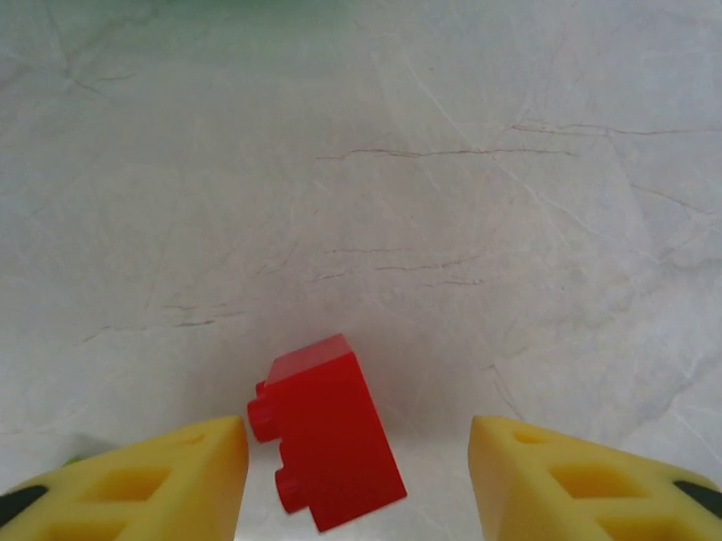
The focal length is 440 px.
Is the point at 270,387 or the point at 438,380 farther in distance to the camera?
the point at 438,380

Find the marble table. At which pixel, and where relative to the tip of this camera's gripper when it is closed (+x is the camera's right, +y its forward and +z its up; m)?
(451, 170), offset (0.026, 0.030, 0.063)

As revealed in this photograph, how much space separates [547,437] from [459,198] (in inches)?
2.65

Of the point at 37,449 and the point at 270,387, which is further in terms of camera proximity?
the point at 37,449

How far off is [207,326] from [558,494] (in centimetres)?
8.7

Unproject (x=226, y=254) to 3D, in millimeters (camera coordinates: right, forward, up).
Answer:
(-33, 115, 5)

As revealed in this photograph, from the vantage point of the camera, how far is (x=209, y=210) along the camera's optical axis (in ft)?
0.376

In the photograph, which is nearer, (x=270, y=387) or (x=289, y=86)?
(x=270, y=387)

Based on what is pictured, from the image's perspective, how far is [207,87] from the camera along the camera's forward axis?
0.378 ft

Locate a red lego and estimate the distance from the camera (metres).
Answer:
(331, 445), 0.086 metres

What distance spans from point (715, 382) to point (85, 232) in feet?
0.597

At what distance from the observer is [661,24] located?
0.131 m

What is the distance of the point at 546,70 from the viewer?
0.127m

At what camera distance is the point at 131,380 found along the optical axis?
112 mm

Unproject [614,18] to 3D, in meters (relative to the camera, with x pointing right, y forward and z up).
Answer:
(0.077, 0.129, 0.075)

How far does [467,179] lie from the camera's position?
12.3 centimetres

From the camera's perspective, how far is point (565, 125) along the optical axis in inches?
4.99

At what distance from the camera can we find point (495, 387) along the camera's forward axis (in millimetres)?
123
